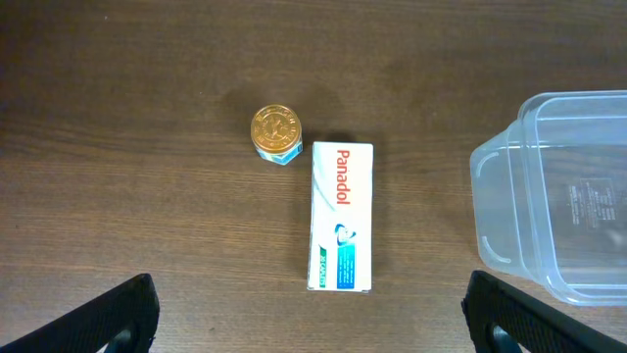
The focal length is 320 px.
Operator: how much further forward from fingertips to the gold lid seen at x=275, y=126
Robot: 17.0 cm
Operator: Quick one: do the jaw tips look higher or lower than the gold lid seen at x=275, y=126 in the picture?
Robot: Lower
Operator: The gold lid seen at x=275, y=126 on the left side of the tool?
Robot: Yes
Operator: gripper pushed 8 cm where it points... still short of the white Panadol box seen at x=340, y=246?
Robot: Yes
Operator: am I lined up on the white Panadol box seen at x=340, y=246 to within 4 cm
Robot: No
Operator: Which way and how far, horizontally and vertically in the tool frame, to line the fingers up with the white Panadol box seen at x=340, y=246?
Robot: Right 2.1 cm, down 8.9 cm
